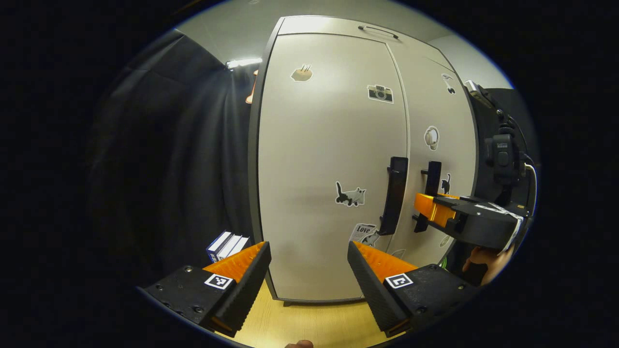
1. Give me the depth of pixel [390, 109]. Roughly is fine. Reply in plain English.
The depth of pixel [390, 109] is 0.22 m.
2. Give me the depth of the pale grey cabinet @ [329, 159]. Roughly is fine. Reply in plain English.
The depth of the pale grey cabinet @ [329, 159] is 0.23 m.
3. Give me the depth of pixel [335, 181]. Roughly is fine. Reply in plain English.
The depth of pixel [335, 181] is 0.24 m.
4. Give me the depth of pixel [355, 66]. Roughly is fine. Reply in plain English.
The depth of pixel [355, 66] is 0.21 m.
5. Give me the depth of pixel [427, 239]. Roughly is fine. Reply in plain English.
The depth of pixel [427, 239] is 0.25 m.
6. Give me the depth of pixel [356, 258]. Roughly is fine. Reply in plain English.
The depth of pixel [356, 258] is 0.12 m.
